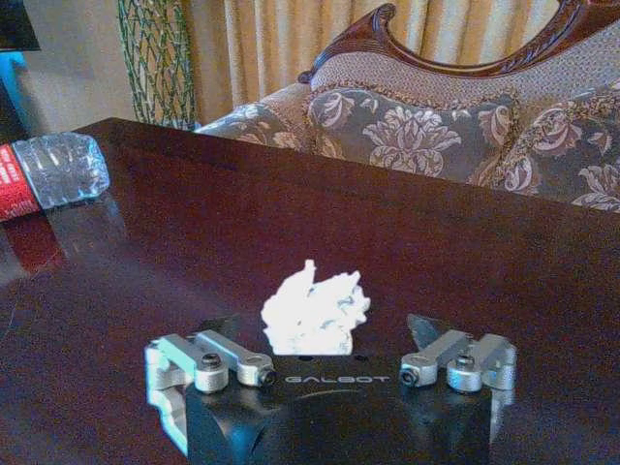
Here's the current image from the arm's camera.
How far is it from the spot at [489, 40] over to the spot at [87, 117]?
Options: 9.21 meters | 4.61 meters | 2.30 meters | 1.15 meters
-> 2.30 meters
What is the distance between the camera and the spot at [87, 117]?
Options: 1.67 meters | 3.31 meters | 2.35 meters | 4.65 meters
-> 2.35 meters
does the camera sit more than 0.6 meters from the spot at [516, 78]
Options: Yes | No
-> Yes
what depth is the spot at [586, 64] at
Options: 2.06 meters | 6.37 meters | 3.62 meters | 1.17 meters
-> 1.17 meters
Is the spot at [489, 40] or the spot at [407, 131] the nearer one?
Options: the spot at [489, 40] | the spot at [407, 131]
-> the spot at [407, 131]
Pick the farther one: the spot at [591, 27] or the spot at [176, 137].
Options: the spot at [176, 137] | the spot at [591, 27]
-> the spot at [591, 27]
